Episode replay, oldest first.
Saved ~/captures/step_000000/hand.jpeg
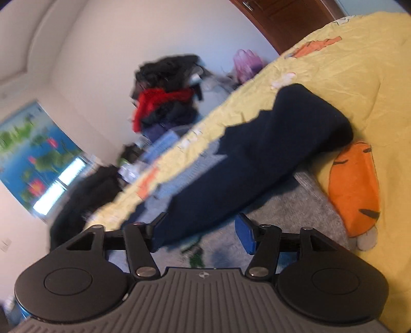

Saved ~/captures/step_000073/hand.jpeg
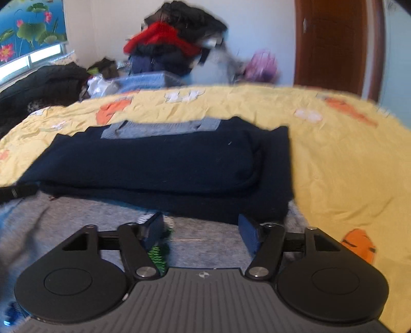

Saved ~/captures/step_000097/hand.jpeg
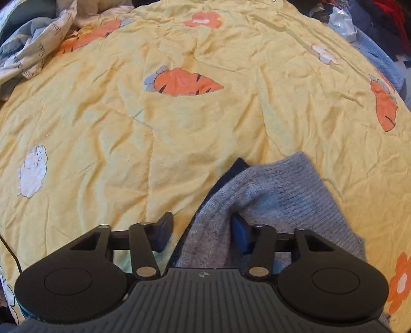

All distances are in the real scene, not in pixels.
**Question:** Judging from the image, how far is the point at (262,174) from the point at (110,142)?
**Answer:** 0.5 ft

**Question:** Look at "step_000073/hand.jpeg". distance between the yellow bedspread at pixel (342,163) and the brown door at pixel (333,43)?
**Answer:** 7.1 ft

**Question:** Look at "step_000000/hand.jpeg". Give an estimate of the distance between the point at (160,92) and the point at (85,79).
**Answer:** 5.2 ft

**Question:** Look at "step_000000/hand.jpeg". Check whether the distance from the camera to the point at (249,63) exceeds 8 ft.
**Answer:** Nope

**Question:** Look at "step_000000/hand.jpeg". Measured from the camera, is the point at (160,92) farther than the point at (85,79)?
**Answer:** Nope

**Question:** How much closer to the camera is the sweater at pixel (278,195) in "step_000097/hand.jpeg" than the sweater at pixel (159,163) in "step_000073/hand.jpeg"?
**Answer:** 0.2 ft

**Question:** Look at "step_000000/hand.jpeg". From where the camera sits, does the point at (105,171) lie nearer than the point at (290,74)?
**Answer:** Nope

